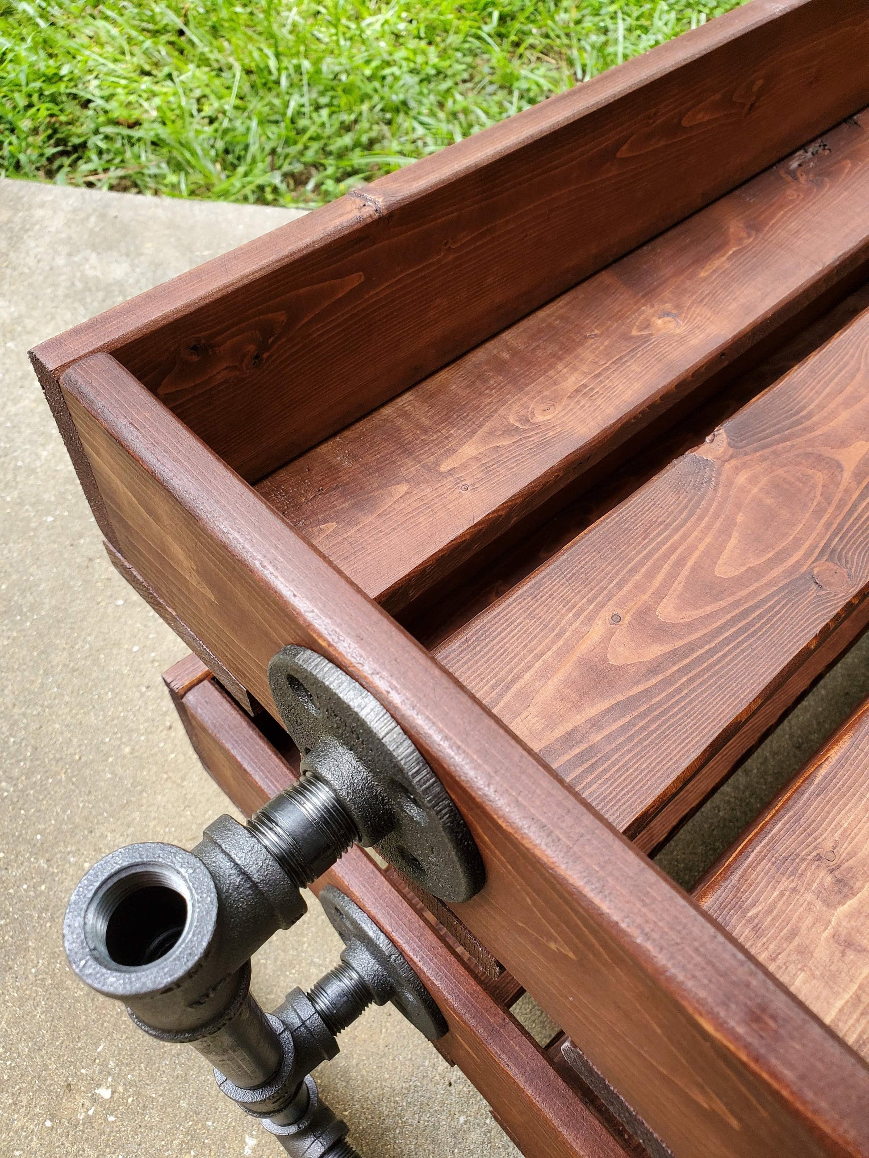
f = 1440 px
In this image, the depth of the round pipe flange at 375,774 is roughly 0.397 m.
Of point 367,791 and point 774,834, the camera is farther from point 774,834.
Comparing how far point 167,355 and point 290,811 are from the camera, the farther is point 167,355.
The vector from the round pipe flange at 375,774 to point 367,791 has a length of 0.009 m.
